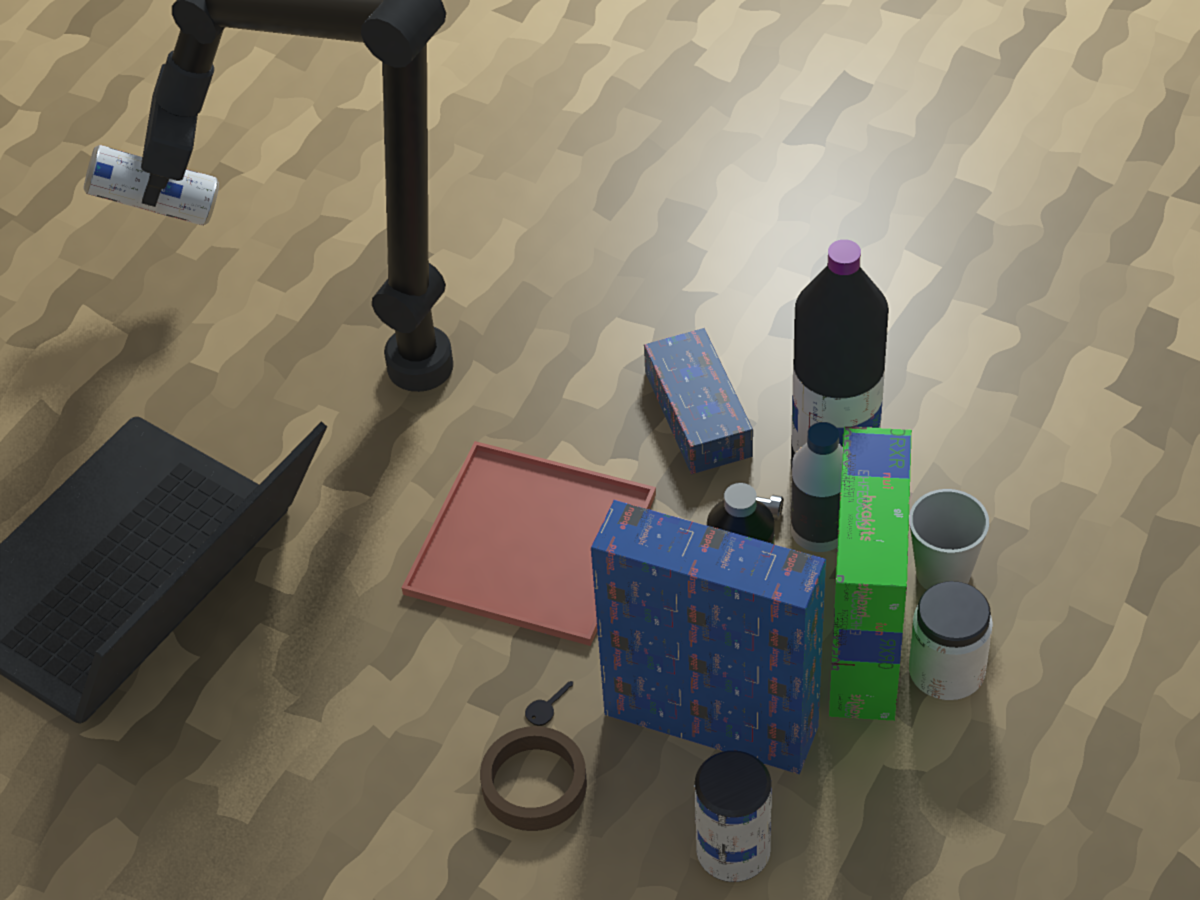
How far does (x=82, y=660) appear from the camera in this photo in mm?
2290

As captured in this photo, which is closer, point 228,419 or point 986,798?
point 986,798

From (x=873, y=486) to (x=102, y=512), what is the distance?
79.5 cm

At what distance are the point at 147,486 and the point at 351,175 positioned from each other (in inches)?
19.05

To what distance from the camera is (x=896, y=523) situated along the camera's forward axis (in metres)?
2.097

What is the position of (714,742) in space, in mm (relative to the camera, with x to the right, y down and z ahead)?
(106, 270, 2202)

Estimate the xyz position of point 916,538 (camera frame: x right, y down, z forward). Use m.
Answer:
(0.298, 0.083, 2.249)

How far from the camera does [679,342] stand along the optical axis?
2467 mm

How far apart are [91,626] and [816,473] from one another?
2.347ft

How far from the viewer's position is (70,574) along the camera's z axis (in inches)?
92.74

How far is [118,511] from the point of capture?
2.404 m

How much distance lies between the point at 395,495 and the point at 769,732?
49.2 centimetres

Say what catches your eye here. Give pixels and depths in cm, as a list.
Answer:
- laptop (125,558): 236.5 cm
- cup (947,536): 232.0 cm

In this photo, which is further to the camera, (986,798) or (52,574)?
(52,574)

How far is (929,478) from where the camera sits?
7.865 feet

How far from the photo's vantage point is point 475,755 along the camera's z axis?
7.278 ft

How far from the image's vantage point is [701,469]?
241.3 centimetres

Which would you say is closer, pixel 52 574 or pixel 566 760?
pixel 566 760
